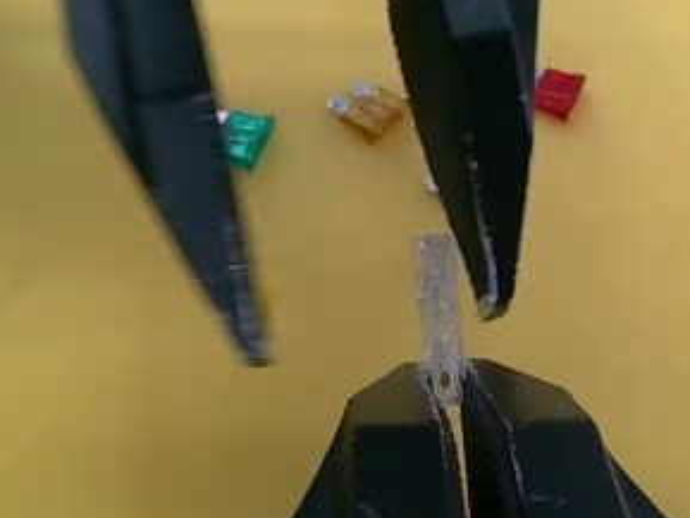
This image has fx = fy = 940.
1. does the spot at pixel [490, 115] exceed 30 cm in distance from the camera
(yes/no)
No
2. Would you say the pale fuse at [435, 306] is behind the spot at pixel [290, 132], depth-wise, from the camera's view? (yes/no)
No
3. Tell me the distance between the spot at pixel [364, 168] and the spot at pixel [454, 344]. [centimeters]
16.1 cm
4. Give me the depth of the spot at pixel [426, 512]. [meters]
0.068 m
